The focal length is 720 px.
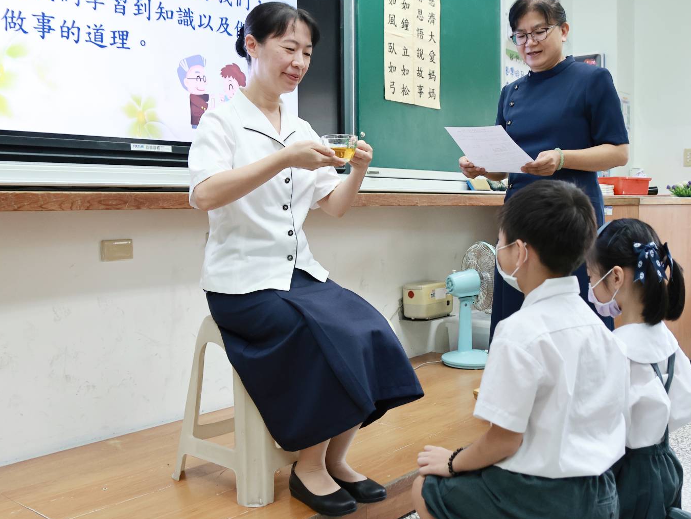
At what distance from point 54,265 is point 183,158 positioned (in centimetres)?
53

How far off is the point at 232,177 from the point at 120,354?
39.7 inches

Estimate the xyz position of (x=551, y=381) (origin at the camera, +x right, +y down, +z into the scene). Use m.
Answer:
(0.36, 0.21, 1.21)

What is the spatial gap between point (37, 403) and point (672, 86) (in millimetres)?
4588

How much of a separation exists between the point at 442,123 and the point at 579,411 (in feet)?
8.16

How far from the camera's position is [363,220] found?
3.22 metres

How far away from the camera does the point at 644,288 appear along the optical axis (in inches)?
60.8

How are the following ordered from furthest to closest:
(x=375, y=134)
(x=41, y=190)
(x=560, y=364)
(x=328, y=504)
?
(x=375, y=134), (x=41, y=190), (x=328, y=504), (x=560, y=364)

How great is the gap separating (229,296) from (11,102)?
2.81 ft

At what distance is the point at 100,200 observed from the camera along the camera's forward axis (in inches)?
81.2

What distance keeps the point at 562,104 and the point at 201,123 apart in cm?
105

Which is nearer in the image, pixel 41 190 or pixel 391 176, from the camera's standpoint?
pixel 41 190

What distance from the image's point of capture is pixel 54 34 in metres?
2.10

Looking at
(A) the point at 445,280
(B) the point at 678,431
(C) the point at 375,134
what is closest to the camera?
(B) the point at 678,431

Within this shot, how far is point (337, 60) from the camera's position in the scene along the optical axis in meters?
2.98

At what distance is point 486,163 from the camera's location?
2105mm

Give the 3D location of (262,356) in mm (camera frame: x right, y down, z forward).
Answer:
(-194, 227, 1684)

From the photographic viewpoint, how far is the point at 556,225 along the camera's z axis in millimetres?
1288

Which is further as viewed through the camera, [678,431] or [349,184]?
[678,431]

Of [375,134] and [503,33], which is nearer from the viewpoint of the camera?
[375,134]

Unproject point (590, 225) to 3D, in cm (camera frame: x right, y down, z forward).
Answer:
(46, -6, 132)

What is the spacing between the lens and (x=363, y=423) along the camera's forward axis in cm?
175

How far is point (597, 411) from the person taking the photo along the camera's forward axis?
125 centimetres
